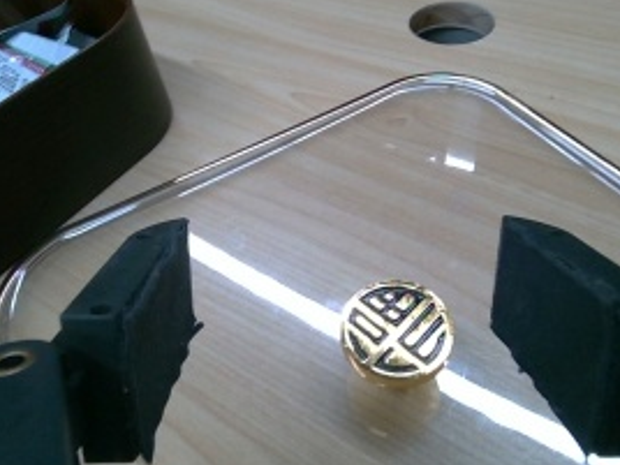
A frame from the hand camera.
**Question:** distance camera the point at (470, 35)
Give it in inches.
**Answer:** 11.8 inches

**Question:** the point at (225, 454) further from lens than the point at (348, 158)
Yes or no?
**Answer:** No

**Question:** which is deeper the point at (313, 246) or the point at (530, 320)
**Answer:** The point at (313, 246)

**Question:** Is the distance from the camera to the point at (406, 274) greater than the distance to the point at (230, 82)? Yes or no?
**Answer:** No

